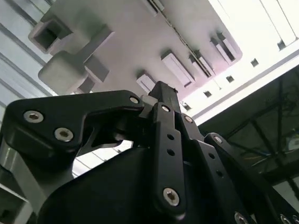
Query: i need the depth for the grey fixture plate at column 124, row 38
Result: Approx. 27.9 centimeters
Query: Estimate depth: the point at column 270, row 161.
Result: Approx. 148.6 centimeters
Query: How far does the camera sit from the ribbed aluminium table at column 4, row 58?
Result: Approx. 30.9 centimeters
